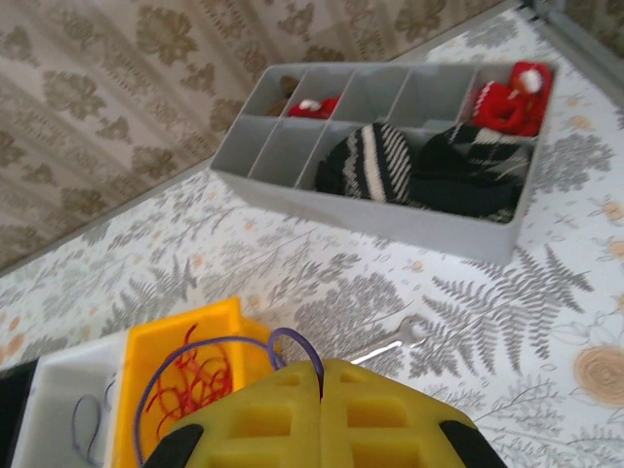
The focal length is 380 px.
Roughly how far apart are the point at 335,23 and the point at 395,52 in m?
0.097

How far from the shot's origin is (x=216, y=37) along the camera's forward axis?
1.464 ft

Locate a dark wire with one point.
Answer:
(88,429)

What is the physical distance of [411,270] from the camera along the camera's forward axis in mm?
355

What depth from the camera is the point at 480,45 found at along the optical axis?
0.447 meters

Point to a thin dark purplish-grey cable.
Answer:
(307,346)

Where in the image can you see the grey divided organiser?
[363,211]

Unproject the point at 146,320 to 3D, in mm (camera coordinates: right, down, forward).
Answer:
(-204, 105, 460)

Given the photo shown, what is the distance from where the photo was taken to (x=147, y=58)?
17.61 inches

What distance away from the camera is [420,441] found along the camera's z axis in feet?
0.193

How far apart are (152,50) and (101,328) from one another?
35.0 cm

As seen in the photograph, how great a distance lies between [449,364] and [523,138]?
184mm

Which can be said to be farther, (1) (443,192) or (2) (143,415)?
(2) (143,415)

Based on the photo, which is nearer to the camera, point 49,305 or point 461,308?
point 461,308

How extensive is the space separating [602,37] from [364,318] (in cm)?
41.7

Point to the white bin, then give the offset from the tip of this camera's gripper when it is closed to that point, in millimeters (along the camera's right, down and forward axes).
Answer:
[60, 385], offset (-262, 121, 294)

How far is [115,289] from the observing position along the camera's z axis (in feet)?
1.668

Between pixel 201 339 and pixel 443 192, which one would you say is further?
pixel 201 339

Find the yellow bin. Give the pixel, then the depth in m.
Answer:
(215,325), 0.331 m

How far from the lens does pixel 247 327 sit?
32.5 centimetres

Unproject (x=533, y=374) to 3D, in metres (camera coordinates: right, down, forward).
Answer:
(0.163, 0.105, 0.281)

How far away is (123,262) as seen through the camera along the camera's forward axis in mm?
527

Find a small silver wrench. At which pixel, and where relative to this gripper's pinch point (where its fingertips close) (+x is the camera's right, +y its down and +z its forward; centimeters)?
[394,342], offset (6.8, 5.9, 23.8)
